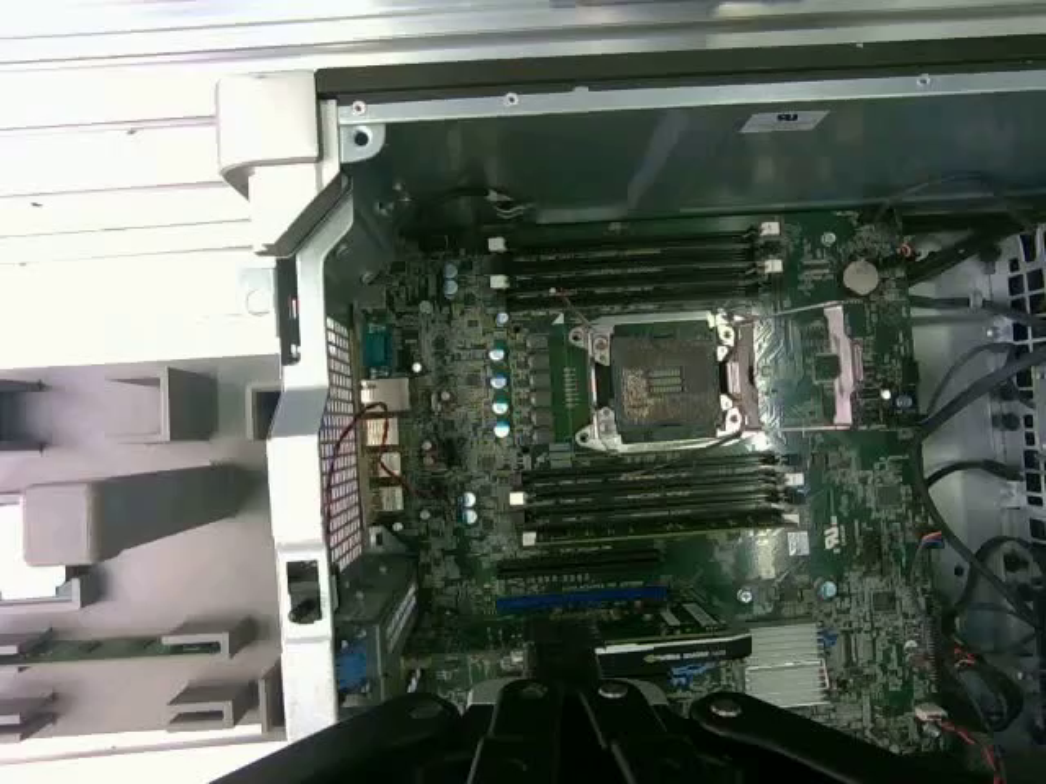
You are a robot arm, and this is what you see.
Check whether the width of the cpu socket is under 5.6 centimeters. Yes or no?
Answer: no
distance from camera to the cpu socket? [centimetres] A rough figure will do.
Answer: 36 centimeters
Measure how far the cpu socket seen at <670, 374> and the green motherboard seen at <641, 425> are from each other. [centimetres] A rough figure will do.
Answer: 3 centimeters
What distance separates the green motherboard from the camera? [centimetres] A rough figure will do.
Answer: 36 centimeters
